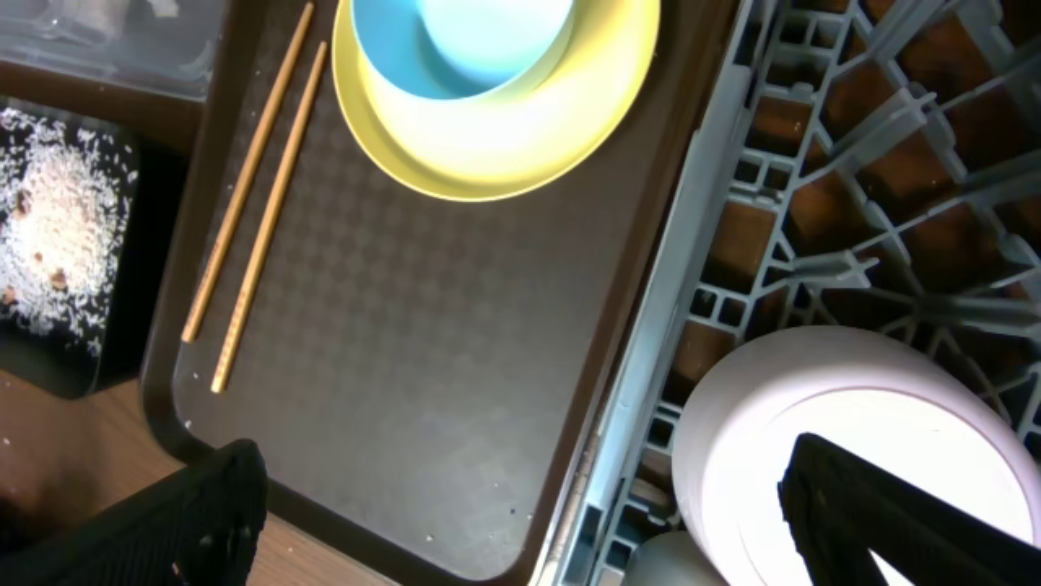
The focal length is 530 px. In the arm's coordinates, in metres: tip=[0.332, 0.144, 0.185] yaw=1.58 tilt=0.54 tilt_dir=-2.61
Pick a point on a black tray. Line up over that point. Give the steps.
Black tray: at (439, 318)
Where the gripper would land: (623, 368)
Error right in the picture: about -0.107 m
Error up in the picture: about 0.025 m
Picture right, in the arm's axes = (cos(yaw), sin(yaw)) = (cos(1.58), sin(1.58)) = (-0.009, 1.000)
Picture up, in the arm's axes = (-sin(yaw), cos(yaw)) = (-1.000, -0.009)
Move = error right * picture right + error up * picture up = -0.107 * (-0.009, 1.000) + 0.025 * (-1.000, -0.009) = (-0.024, -0.107) m
Target = tip + move = (0.332, 0.144) + (-0.024, -0.107) = (0.308, 0.037) m
Distance to move = sqrt((-0.024)^2 + (-0.107)^2) = 0.110 m
Already lined up (within 0.02 m)? 0.110 >= 0.02, so no
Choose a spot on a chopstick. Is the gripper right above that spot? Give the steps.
Chopstick: at (233, 214)
Where the gripper would land: (623, 368)
Error right in the picture: about -0.253 m
Error up in the picture: about 0.092 m
Picture right, in the arm's axes = (cos(yaw), sin(yaw)) = (cos(1.58), sin(1.58)) = (-0.009, 1.000)
Picture up, in the arm's axes = (-sin(yaw), cos(yaw)) = (-1.000, -0.009)
Move = error right * picture right + error up * picture up = -0.253 * (-0.009, 1.000) + 0.092 * (-1.000, -0.009) = (-0.090, -0.254) m
Target = tip + move = (0.332, 0.144) + (-0.090, -0.254) = (0.242, -0.110) m
Distance to move = sqrt((-0.090)^2 + (-0.254)^2) = 0.269 m
Lined up (within 0.02 m)? 0.269 >= 0.02, so no
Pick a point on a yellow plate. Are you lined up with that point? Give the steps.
Yellow plate: at (472, 152)
Where the gripper would land: (623, 368)
Error right in the picture: about -0.084 m
Error up in the picture: about 0.121 m
Picture right, in the arm's axes = (cos(yaw), sin(yaw)) = (cos(1.58), sin(1.58)) = (-0.009, 1.000)
Picture up, in the arm's axes = (-sin(yaw), cos(yaw)) = (-1.000, -0.009)
Move = error right * picture right + error up * picture up = -0.084 * (-0.009, 1.000) + 0.121 * (-1.000, -0.009) = (-0.120, -0.085) m
Target = tip + move = (0.332, 0.144) + (-0.120, -0.085) = (0.212, 0.059) m
Distance to move = sqrt((-0.120)^2 + (-0.085)^2) = 0.147 m
Lined up (within 0.02 m)? 0.147 >= 0.02, so no
